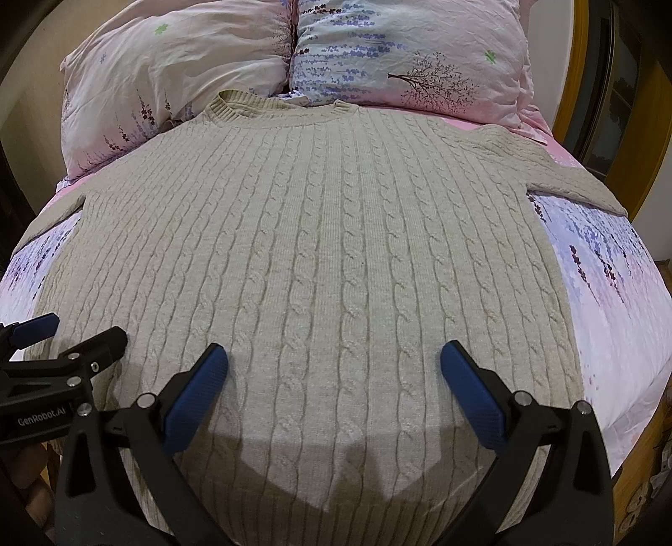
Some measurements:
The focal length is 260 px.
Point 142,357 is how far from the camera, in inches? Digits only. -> 4.4
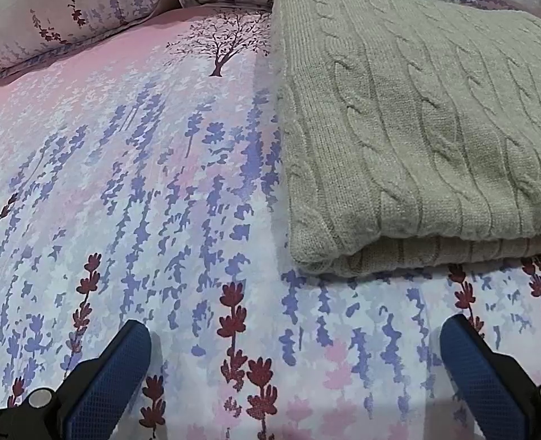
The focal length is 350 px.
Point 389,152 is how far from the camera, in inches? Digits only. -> 4.3
